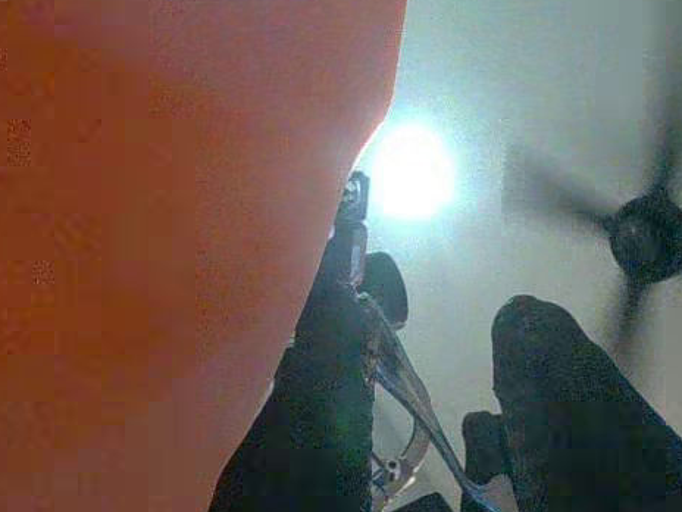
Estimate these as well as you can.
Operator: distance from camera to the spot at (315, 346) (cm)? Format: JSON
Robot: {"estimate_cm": 8.4}
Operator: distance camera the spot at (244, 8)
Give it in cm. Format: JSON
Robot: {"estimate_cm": 10.7}
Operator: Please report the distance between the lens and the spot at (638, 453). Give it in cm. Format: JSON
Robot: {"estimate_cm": 6.0}
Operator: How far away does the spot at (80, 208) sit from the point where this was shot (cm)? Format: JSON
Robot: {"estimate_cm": 9.2}
